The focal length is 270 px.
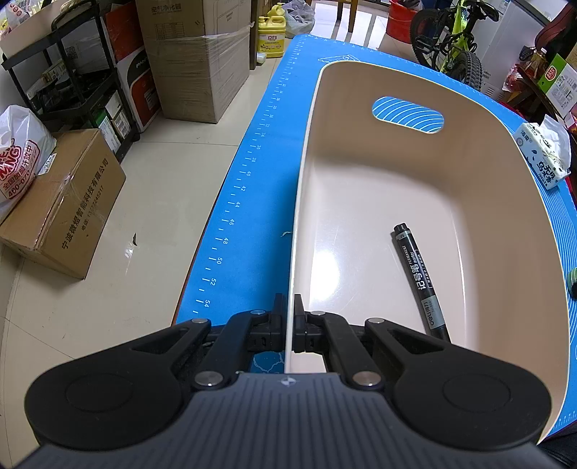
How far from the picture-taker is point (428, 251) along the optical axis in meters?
0.247

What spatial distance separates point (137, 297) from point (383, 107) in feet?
2.373

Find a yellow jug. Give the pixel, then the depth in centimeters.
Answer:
(272, 36), 106.8 centimeters

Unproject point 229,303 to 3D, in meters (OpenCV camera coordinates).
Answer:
(-0.048, 0.054, 0.209)

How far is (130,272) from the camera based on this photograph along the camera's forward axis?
66.8cm

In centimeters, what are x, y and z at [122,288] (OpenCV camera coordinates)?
(-47.1, 14.8, 64.4)

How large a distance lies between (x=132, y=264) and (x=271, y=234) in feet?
2.051

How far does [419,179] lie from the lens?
283 millimetres

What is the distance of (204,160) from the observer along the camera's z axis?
0.855 metres

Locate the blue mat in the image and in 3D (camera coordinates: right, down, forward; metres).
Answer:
(260, 201), at (-0.028, -0.032, 0.253)

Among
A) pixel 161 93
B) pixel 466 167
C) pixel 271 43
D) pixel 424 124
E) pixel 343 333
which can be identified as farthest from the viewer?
pixel 271 43

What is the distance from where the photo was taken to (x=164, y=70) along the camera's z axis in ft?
2.369

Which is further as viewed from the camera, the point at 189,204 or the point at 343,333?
the point at 189,204

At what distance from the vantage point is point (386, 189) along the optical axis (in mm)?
276

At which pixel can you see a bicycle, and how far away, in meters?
(458,43), 0.644 meters

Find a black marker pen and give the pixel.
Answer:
(420,281)

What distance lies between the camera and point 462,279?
0.768ft

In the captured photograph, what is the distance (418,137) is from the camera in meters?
0.249

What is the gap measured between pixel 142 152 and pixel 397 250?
0.943m

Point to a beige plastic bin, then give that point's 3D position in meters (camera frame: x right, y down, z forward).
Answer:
[360, 201], at (0.072, -0.035, 0.266)

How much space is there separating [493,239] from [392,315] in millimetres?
129

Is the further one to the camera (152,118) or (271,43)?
(271,43)
